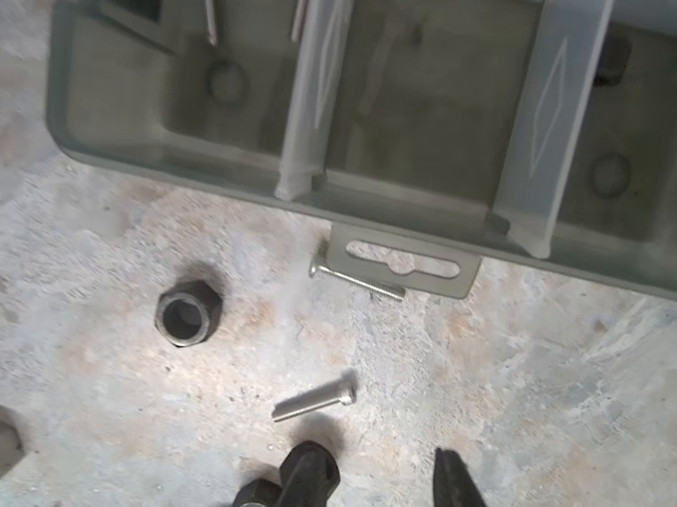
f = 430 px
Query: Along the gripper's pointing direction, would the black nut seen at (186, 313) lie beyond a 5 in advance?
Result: Nope
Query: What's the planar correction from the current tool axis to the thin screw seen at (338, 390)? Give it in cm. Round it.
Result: You'd move 1 cm to the left and 4 cm down.
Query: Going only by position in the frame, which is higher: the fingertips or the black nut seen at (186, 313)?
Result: In the frame, the black nut seen at (186, 313) appears higher than the fingertips.
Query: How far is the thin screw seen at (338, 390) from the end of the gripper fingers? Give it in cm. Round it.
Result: It measures 8 cm.
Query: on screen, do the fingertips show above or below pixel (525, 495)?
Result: The fingertips appear above pixel (525, 495) in the frame.
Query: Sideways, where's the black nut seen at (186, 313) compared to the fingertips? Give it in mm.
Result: Roughly 71 mm to the left.
